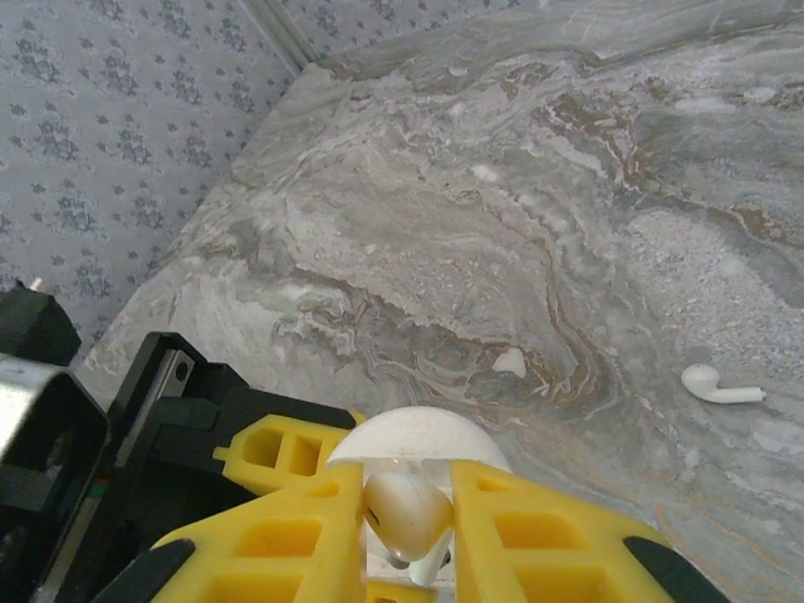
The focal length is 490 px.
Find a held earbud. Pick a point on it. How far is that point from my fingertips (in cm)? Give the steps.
Where the fingertips would meet: pixel (409, 487), depth ~ 9.4 cm
Held earbud: pixel (408, 509), depth ~ 8.7 cm
Forward = object depth - fingertip depth = 8.7 - 9.4 = -0.7 cm
Right of the fingertips ~ 0.0 cm
Down from the fingertips ~ 0.1 cm
Total distance = sqrt(forward**2 + right**2 + down**2) = sqrt((-0.7)**2 + 0.0**2 + 0.1**2) = 0.7 cm
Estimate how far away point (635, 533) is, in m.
0.06
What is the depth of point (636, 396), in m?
0.24
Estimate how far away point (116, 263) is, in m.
0.64
